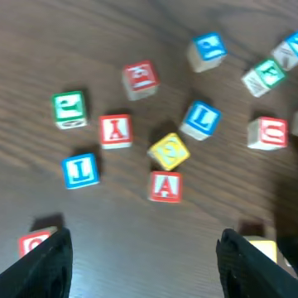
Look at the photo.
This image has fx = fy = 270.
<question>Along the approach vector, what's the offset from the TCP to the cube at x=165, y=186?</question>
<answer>0.158 meters in the pointing direction.</answer>
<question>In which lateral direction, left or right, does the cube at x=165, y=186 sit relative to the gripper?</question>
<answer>Confirmed: right.</answer>
